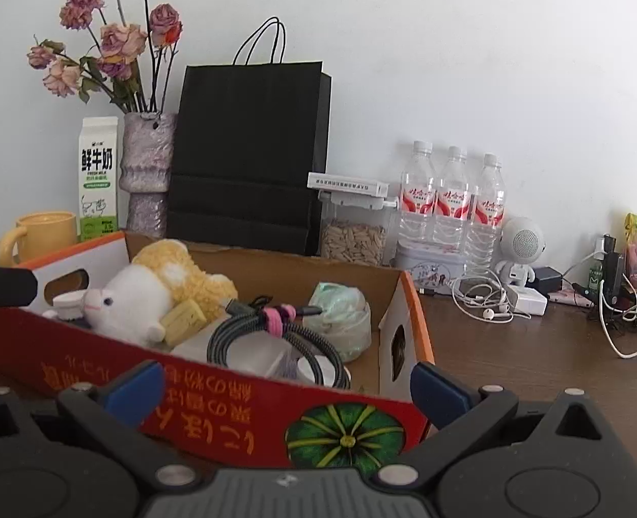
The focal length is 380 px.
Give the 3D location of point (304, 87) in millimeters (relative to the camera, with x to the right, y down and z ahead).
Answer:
(-17, -263, 539)

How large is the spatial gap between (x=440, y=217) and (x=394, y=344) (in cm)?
36.8

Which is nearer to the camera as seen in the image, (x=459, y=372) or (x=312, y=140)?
(x=459, y=372)

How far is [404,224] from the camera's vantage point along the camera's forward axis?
0.617m

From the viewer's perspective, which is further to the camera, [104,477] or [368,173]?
[368,173]

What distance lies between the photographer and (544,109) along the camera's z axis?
0.572 metres

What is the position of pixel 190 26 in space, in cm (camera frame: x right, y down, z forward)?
(-25.5, -49.0, 64.9)

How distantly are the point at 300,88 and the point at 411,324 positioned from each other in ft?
1.386

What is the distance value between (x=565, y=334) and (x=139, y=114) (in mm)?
766

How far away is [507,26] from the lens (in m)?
0.547

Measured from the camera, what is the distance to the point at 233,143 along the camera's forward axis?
0.586 m

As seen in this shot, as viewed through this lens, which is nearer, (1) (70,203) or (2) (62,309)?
(2) (62,309)

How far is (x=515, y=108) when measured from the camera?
585 millimetres

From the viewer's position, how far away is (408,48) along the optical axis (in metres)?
0.596

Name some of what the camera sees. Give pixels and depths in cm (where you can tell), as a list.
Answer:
- coiled dark cable (273, 340)
- crumpled pale green bag (339, 320): 30.5 cm

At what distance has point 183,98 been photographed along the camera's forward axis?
58.3 centimetres

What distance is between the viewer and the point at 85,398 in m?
0.073

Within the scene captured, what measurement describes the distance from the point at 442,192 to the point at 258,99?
1.099 ft
